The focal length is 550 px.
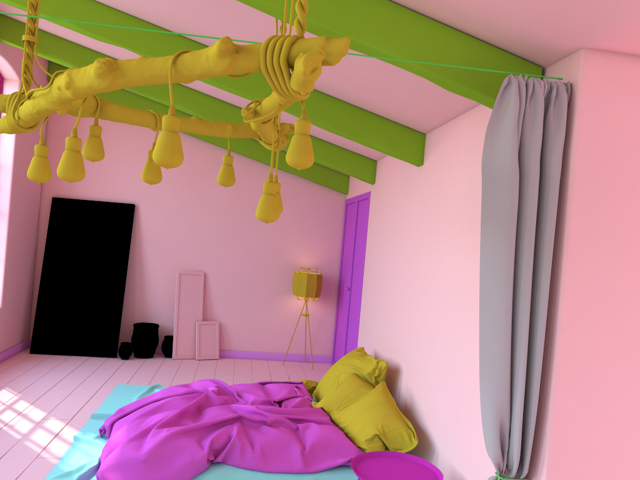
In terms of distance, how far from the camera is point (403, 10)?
2913mm

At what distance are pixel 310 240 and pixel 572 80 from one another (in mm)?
6044

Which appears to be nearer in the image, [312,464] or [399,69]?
[399,69]

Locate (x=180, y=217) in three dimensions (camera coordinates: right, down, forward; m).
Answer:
(-2.10, -0.44, 8.32)

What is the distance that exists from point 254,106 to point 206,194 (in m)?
6.29

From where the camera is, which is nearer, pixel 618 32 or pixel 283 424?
pixel 618 32

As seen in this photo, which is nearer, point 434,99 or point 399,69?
point 399,69

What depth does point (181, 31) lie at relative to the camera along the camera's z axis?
460cm

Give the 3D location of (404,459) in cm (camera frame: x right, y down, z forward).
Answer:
(58, 148, 383)

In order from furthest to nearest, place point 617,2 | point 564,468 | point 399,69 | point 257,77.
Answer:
point 257,77
point 399,69
point 564,468
point 617,2

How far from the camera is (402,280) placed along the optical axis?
5337 millimetres

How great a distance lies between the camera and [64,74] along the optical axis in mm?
2026

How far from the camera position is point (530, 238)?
2741 mm

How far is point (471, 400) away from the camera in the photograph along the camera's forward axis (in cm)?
361

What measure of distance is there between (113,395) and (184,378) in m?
1.10

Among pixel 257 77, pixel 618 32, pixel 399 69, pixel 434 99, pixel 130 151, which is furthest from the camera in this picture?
pixel 130 151

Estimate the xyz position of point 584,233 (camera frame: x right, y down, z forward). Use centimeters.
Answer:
(130, -6, 273)

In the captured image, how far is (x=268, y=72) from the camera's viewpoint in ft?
5.87

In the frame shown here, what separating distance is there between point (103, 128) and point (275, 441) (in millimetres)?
5853

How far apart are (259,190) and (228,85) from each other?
3763 mm

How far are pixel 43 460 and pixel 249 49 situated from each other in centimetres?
392

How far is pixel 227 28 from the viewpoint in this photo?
4.15 metres

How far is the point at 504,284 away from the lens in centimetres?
277
